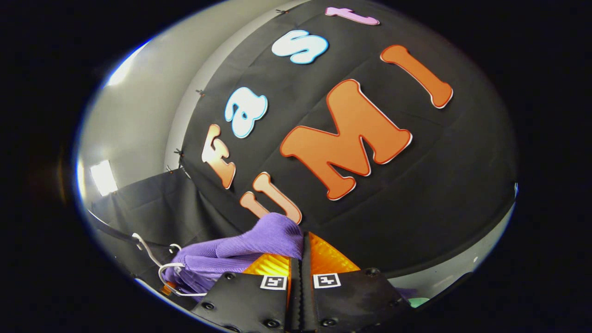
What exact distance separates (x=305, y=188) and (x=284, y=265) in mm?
488

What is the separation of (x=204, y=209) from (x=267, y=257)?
3.282 feet

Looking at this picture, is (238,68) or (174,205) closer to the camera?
(238,68)

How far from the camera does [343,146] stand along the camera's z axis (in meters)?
0.472

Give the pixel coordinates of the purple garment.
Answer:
[249,245]

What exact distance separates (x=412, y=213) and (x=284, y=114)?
681mm

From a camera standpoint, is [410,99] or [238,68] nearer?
[410,99]

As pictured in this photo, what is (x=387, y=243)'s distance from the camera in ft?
1.705

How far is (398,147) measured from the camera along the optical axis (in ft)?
1.310

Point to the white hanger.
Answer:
[161, 268]

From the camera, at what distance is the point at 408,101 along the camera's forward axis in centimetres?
34.2

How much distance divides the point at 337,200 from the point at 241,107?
643 millimetres

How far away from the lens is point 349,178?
48.8 centimetres

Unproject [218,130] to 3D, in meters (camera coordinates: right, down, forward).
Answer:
(-0.438, -0.252, 0.716)

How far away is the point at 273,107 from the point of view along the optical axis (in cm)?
54.9

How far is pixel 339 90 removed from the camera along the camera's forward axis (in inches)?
16.82

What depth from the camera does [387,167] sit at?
43.5 centimetres

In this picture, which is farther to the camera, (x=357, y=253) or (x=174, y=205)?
(x=174, y=205)

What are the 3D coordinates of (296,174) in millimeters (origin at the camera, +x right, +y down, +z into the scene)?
(-3, 19, 570)
